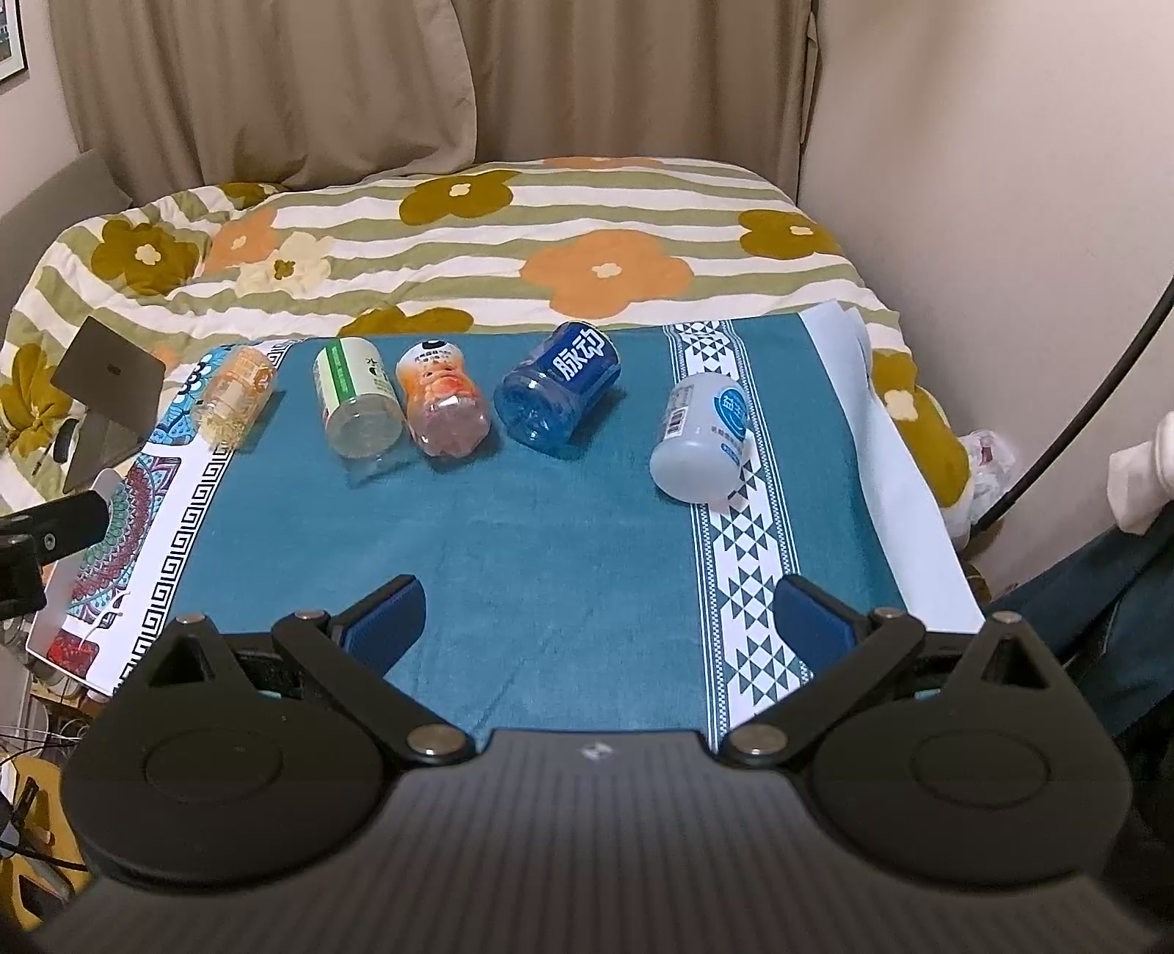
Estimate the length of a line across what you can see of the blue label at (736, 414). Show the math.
True span ≈ 3.0 cm
Edge pixels: (721, 392), (746, 428)
Span in pixels = sqrt((746 - 721)^2 + (428 - 392)^2) = 44 px
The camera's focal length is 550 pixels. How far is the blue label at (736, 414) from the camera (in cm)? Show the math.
Distance from the camera = focal length * true span / span in pixels = 550 * 3.0 / 44 = 37.5 cm
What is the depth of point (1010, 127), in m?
0.535
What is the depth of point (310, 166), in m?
1.316
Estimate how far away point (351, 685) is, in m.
0.066
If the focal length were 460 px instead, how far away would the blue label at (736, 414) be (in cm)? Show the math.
Distance from the camera = focal length * true span / span in pixels = 460 * 3.0 / 44 = 31.4 cm
